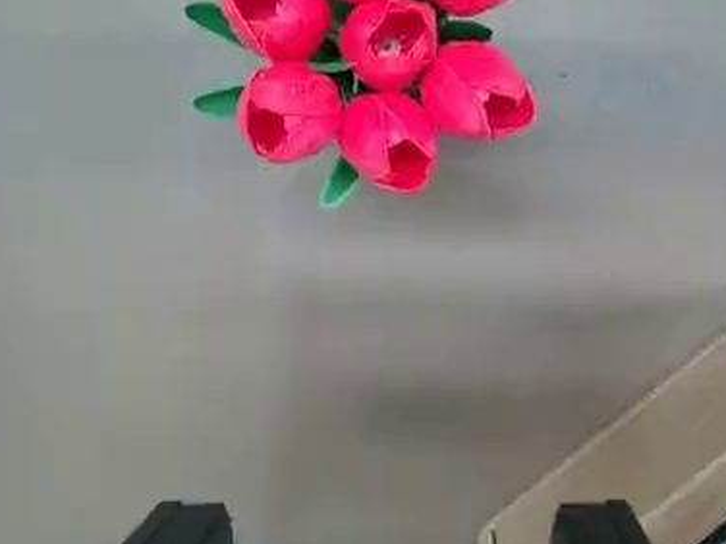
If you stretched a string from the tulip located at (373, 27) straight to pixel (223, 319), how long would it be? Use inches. 15.9 inches.
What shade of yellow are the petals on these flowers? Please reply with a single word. Pink
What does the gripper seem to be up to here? It may be approaching the bunch of flowers or the pale object at the lower right, but the exact task isn't clear.
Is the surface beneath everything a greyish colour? Yes, it's grey.
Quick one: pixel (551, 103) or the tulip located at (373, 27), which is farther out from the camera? Pixel (551, 103).
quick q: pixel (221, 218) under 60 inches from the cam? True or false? True.
